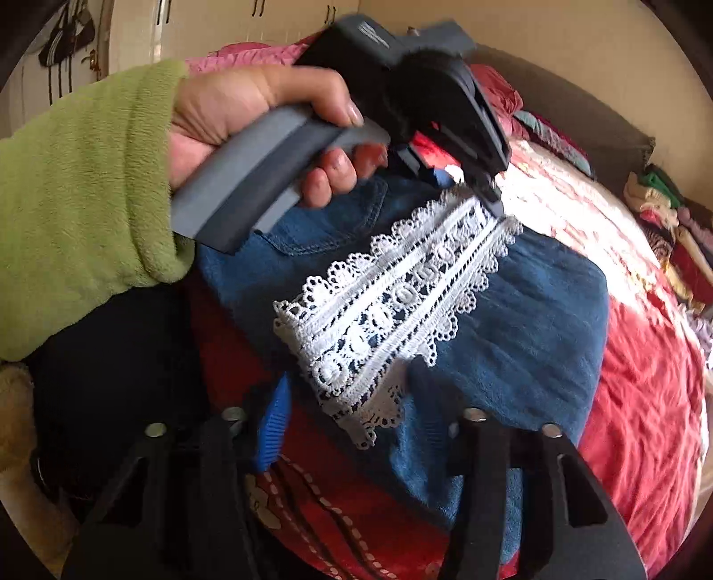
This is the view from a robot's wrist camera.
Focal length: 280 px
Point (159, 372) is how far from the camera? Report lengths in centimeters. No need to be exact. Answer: 12 cm
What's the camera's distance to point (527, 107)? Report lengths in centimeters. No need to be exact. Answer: 127 cm
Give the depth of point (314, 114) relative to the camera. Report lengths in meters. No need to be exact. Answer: 0.10 m
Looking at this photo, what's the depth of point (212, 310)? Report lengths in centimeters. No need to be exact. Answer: 16 cm
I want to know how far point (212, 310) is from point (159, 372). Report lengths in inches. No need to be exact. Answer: 2 in
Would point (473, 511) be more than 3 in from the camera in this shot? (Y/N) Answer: N
